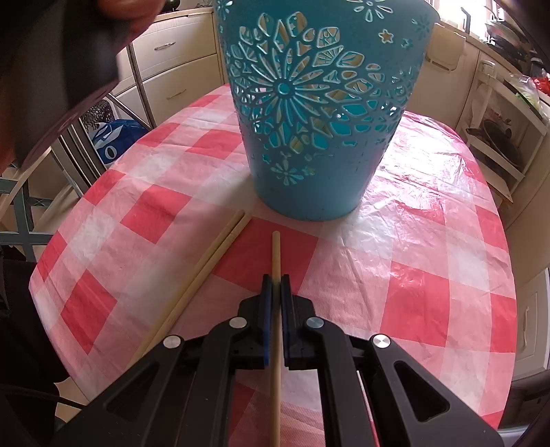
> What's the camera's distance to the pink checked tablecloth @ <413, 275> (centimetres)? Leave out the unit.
12.9
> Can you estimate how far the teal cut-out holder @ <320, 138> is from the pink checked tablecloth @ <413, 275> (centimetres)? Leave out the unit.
11.5
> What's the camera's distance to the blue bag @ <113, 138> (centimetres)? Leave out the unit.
46.8
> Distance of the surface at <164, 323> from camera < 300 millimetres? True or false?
true
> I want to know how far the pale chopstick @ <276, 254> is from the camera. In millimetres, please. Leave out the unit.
141
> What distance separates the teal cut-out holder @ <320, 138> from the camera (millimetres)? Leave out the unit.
98
